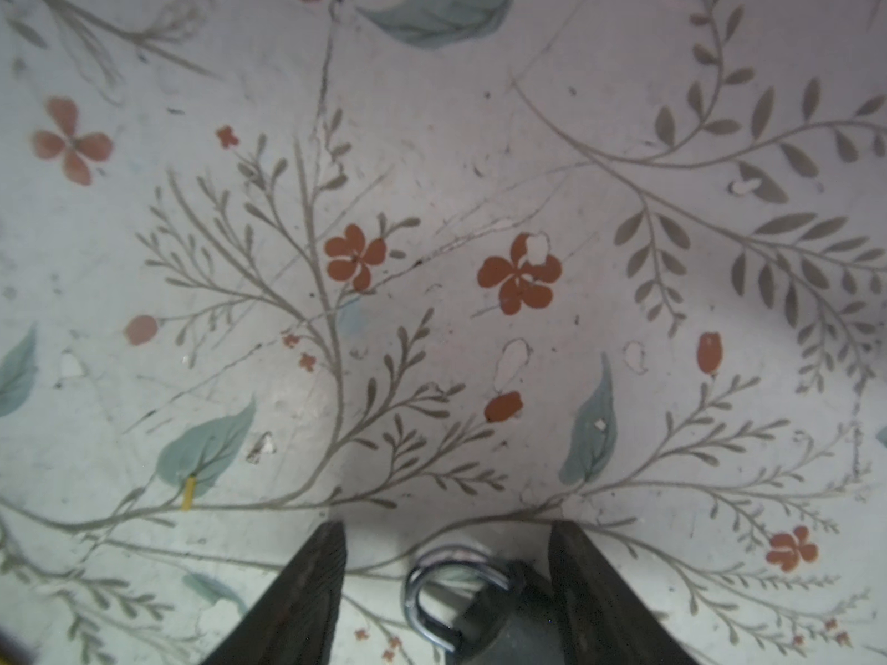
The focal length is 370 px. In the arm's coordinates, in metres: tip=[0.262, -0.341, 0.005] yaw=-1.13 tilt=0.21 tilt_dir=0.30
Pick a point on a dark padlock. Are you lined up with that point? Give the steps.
Dark padlock: at (506, 631)
Going straight down, the gripper lands at: (444, 534)
Error right in the picture: about 0.015 m
Error up in the picture: about -0.019 m
Picture right, in the arm's axes = (cos(yaw), sin(yaw)) = (cos(-1.13), sin(-1.13)) = (0.427, -0.904)
Picture up, in the arm's axes = (-sin(yaw), cos(yaw)) = (0.904, 0.427)
Move = error right * picture right + error up * picture up = 0.015 * (0.427, -0.904) + (-0.019) * (0.904, 0.427) = (-0.011, -0.022) m
New position = tip + move = (0.262, -0.341) + (-0.011, -0.022) = (0.251, -0.363) m
Length of the move = sqrt((-0.011)^2 + (-0.022)^2) = 0.025 m
Lined up (within 0.02 m)? 0.025 >= 0.02, so no
